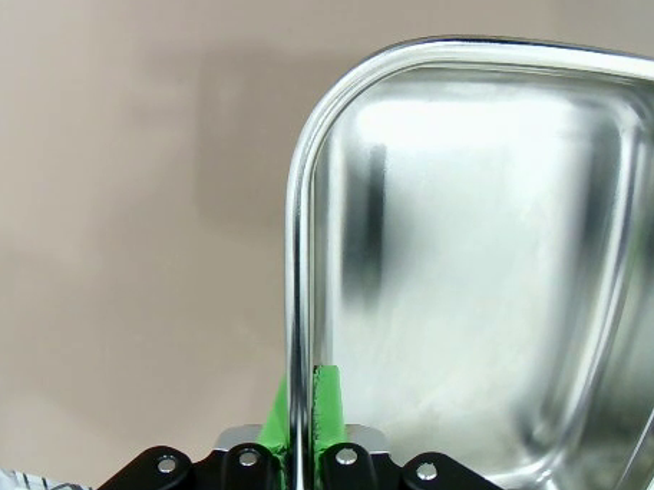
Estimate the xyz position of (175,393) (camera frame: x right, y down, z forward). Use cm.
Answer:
(-11.3, 11.1, 36.8)

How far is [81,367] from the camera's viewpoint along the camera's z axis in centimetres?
36.0

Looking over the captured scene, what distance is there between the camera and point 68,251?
13.22 inches

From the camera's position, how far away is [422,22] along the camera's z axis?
0.31 meters

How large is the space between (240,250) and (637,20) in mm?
336

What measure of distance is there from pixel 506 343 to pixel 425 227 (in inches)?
2.88

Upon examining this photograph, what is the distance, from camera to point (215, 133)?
0.32 meters

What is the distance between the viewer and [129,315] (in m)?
0.35

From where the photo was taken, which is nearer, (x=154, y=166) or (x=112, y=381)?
(x=154, y=166)

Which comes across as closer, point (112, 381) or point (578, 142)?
point (578, 142)

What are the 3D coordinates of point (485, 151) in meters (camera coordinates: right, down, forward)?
(0.063, -0.037, 0.198)

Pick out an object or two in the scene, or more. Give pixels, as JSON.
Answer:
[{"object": "empty tin", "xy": [506, 52]}]

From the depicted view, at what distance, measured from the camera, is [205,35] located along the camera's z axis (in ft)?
1.00

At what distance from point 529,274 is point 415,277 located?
0.178 ft

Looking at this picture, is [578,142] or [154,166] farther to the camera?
[154,166]

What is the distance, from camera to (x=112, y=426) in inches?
14.73

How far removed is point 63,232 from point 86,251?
22mm

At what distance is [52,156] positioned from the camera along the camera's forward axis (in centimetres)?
31.8
